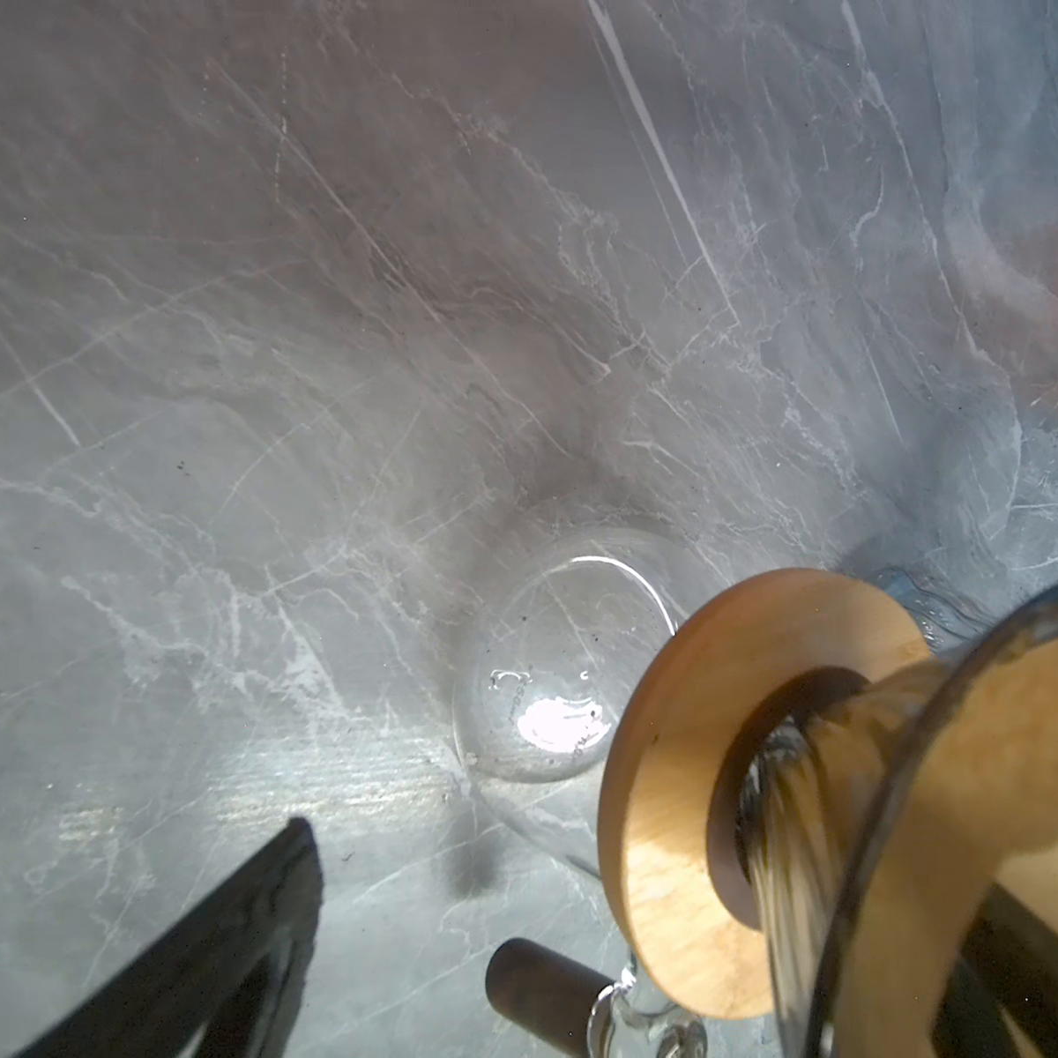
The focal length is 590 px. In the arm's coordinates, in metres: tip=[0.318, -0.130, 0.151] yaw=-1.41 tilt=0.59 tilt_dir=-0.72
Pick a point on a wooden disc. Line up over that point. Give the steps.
Wooden disc: pixel (792, 626)
Spot straight below the gripper: (425, 629)
Gap right in the picture ~ 0.057 m
Gap up in the picture ~ 0.024 m
Picture right, in the arm's axes = (cos(yaw), sin(yaw)) = (cos(-1.41), sin(-1.41)) = (0.160, -0.987)
Picture up, in the arm's axes = (-sin(yaw), cos(yaw)) = (0.987, 0.160)
Move = gap right * picture right + gap up * picture up = 0.057 * (0.160, -0.987) + 0.024 * (0.987, 0.160) = (0.033, -0.052) m
Target = tip + move = (0.318, -0.130) + (0.033, -0.052) = (0.351, -0.182) m
Length of the move = sqrt(0.033**2 + (-0.052)**2) = 0.062 m
Lined up already (within 0.02 m)? 0.062 >= 0.02, so no
